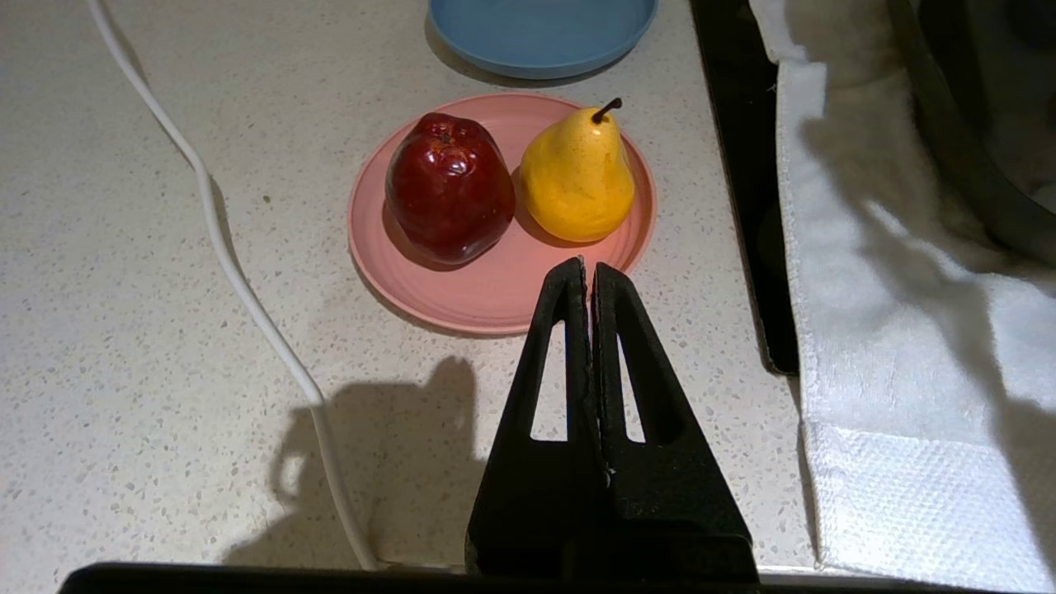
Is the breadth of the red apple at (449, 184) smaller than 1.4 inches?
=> No
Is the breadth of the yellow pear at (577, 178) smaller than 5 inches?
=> Yes
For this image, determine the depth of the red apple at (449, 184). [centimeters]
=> 28 centimeters
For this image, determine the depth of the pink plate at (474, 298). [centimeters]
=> 33 centimeters
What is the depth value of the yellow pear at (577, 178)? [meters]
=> 0.31 meters
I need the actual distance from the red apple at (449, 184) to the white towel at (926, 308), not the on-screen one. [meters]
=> 0.28 meters
